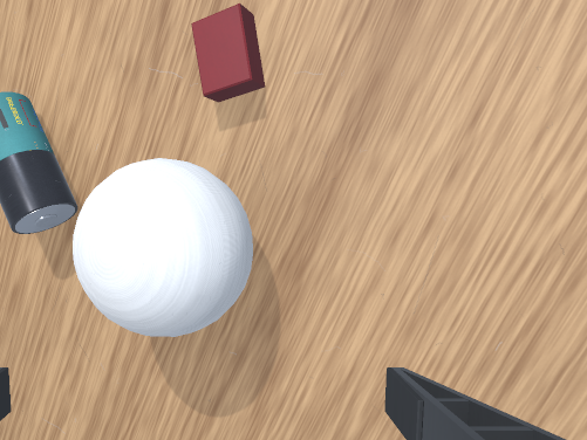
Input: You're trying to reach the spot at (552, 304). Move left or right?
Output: Right
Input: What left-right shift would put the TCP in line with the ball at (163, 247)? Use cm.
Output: Left by 1.3 cm
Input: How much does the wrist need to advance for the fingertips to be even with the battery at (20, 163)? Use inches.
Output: 4.1 in
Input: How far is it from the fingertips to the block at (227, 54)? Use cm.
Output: 13.3 cm
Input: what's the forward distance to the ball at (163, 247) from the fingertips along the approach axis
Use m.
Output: 0.027 m
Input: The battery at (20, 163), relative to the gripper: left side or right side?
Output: Left
